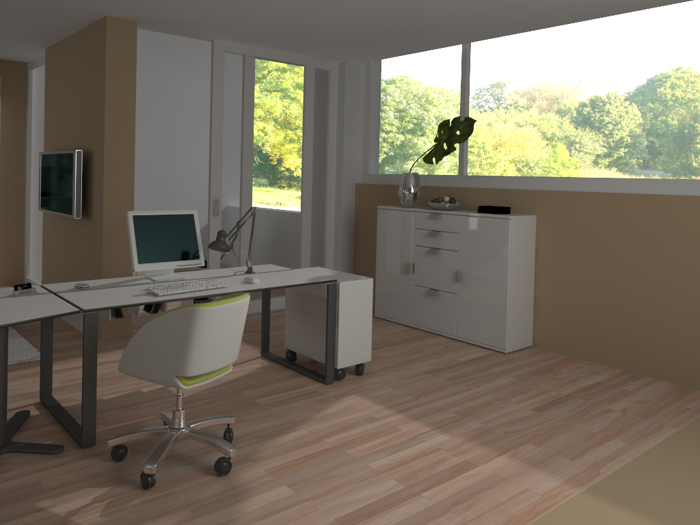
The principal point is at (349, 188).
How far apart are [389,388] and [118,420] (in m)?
1.65

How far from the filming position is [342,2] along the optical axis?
4325 millimetres

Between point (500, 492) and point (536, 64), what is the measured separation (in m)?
3.55

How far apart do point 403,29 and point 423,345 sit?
8.67 feet

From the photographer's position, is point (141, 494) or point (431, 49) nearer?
point (141, 494)

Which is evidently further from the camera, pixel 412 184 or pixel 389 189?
pixel 389 189

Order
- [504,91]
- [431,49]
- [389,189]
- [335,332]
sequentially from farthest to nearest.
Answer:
[389,189] > [431,49] > [504,91] > [335,332]

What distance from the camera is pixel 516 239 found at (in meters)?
4.79

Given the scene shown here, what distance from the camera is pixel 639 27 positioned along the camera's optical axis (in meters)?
4.46

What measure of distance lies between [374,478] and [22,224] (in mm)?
5971

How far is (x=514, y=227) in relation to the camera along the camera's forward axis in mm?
4772

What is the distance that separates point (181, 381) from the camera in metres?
2.66

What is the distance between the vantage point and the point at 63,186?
5302 millimetres

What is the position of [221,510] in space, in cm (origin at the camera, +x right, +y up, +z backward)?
(-53, -131, -245)

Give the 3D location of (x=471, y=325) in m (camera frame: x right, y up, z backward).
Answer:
(1.01, -1.14, -5.01)

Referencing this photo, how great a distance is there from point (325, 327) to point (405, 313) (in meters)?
1.67

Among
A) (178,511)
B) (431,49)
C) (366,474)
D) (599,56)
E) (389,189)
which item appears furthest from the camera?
(389,189)

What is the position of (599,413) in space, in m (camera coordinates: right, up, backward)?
(1.49, -1.34, -3.59)

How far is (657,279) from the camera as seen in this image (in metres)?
4.24

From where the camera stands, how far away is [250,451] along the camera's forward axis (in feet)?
9.78

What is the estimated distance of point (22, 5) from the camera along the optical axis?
4609mm

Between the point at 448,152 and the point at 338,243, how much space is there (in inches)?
74.4
